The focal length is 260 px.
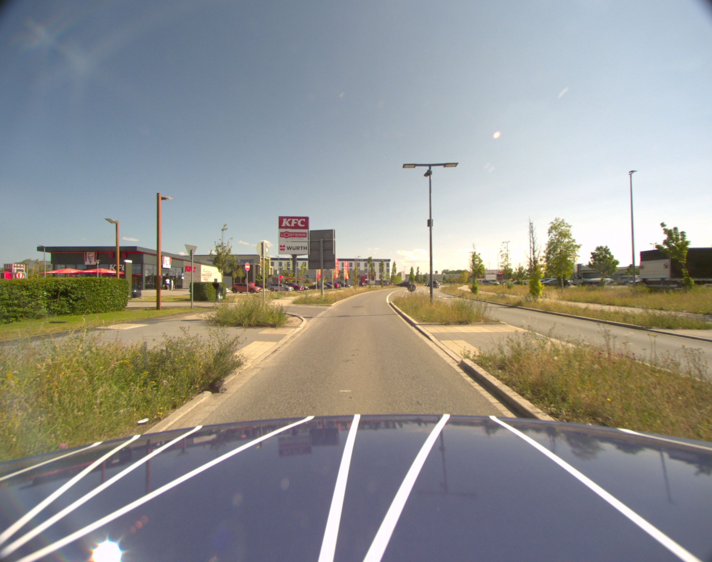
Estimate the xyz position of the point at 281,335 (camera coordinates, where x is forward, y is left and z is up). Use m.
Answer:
(8.06, 2.29, -1.69)

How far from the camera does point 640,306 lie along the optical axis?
1452 cm

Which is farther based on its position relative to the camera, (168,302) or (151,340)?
(168,302)

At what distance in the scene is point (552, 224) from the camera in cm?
2417

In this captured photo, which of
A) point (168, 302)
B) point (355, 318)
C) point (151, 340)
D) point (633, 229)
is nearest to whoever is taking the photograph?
point (151, 340)

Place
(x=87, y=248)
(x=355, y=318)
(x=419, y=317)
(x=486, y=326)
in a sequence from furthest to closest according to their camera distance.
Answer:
(x=87, y=248) > (x=355, y=318) > (x=419, y=317) > (x=486, y=326)

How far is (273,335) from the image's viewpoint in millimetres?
8134

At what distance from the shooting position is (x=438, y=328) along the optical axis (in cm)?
857

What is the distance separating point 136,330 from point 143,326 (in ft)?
2.68

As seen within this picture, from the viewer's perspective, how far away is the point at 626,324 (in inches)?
373

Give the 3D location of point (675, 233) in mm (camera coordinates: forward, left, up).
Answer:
(18697, -22810, 3404)

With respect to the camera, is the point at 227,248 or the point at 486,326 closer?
the point at 486,326

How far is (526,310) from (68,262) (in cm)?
6005

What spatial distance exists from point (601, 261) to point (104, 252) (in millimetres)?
64768

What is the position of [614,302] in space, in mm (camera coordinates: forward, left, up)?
(16202, -16006, -1327)

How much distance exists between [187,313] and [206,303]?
21.4 ft

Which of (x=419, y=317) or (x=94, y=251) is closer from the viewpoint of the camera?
(x=419, y=317)

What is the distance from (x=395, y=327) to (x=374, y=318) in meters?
2.51

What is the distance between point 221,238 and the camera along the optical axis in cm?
2162

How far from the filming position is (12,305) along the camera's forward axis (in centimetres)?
873

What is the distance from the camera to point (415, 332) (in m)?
8.51

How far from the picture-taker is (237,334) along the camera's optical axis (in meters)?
8.22

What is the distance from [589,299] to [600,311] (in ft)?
19.3
